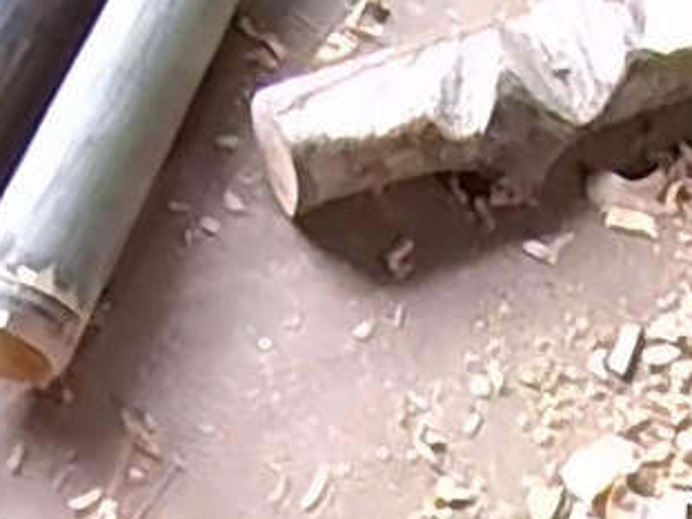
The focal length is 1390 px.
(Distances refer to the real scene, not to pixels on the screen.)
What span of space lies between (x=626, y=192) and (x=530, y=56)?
0.09 m

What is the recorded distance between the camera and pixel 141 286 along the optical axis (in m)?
0.75

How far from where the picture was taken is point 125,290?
752 mm

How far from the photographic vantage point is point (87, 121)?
0.73 m

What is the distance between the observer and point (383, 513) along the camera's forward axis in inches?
26.72

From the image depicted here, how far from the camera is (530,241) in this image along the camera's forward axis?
0.76 metres

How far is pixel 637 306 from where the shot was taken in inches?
28.77

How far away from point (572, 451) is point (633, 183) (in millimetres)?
164

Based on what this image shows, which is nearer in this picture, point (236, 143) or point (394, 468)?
point (394, 468)

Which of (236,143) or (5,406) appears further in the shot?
(236,143)

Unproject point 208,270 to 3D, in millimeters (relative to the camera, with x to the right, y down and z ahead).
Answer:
(-73, 6, 753)

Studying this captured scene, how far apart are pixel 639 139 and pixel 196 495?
12.49 inches

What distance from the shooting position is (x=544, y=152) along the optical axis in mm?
745

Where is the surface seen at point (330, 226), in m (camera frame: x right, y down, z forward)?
(-0.008, -0.018, 0.764)

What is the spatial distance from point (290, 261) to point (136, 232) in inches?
3.30

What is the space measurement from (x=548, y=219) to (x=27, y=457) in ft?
0.98

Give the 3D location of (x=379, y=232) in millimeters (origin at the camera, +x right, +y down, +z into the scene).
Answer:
(18, -15, 765)

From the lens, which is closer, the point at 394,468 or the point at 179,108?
the point at 394,468

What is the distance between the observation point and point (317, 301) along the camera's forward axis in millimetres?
743

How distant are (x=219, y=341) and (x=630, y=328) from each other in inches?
8.47

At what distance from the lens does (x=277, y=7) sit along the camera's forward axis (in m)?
0.85
